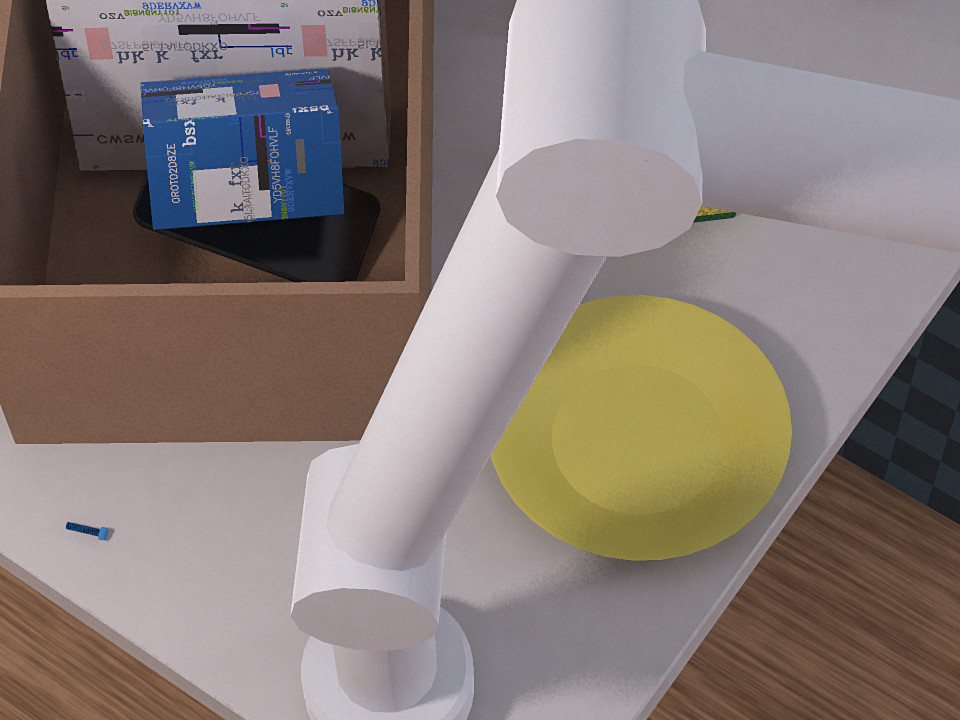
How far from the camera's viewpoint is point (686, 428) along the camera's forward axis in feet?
4.80

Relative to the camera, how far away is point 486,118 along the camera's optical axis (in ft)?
5.24

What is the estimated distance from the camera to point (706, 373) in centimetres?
147.9

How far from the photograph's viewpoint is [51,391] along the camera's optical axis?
4.642 feet

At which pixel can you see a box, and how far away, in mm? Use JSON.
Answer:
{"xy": [242, 148], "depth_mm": 1427}

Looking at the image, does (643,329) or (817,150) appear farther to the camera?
(643,329)

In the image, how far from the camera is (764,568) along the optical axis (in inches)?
96.47

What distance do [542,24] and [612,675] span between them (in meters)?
0.60

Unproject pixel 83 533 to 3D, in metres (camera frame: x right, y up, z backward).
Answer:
(-0.243, -0.106, -1.437)

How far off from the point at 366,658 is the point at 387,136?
1.353 feet

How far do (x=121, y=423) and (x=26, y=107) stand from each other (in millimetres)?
210

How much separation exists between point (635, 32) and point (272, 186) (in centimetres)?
60.9

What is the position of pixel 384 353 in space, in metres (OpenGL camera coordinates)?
(-0.056, 0.004, -1.378)

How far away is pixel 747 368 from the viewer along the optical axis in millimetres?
1469

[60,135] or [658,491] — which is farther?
[60,135]

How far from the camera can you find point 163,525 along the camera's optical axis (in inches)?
56.67

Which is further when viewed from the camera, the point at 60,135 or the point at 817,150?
the point at 60,135

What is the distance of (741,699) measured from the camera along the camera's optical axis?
2.38 metres
